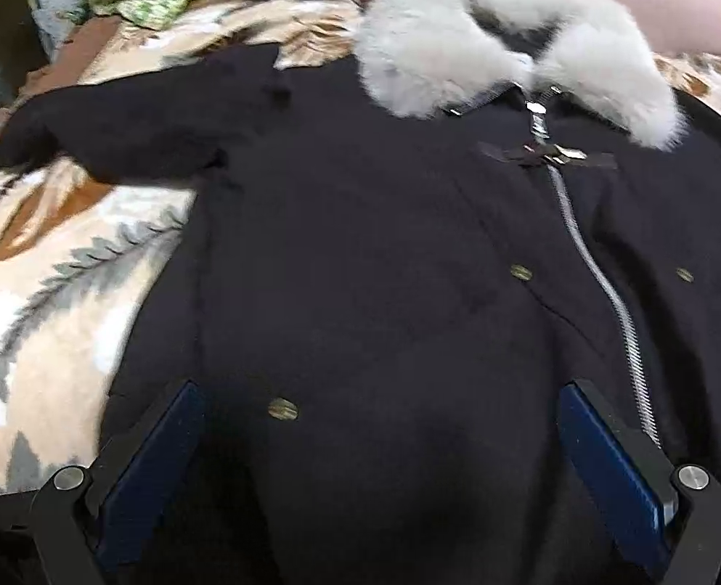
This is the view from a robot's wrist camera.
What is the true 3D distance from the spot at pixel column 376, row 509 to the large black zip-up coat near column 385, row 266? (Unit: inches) 5.2 inches.
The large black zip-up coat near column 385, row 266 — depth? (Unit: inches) 9.9 inches.
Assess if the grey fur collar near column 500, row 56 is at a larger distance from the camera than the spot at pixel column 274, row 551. Yes.
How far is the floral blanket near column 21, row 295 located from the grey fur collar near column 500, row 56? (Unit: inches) 18.8 inches.
